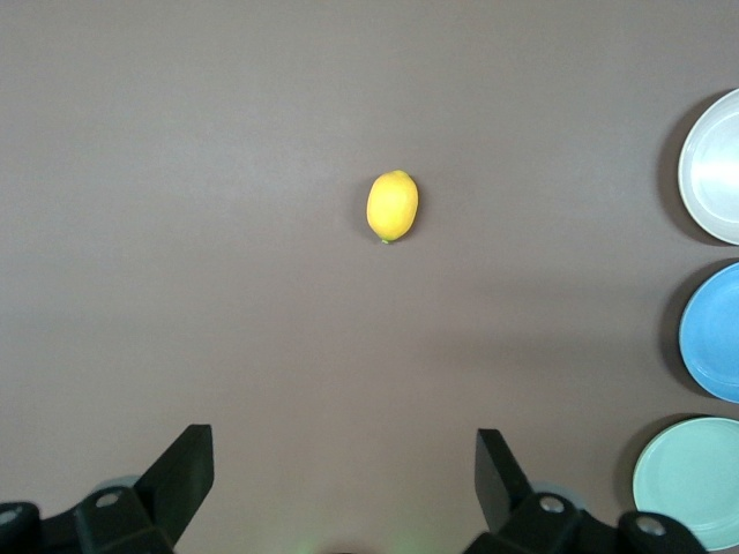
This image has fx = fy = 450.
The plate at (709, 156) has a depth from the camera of 57 cm.
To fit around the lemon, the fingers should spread 6 cm.
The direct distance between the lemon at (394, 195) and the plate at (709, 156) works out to 41 cm.
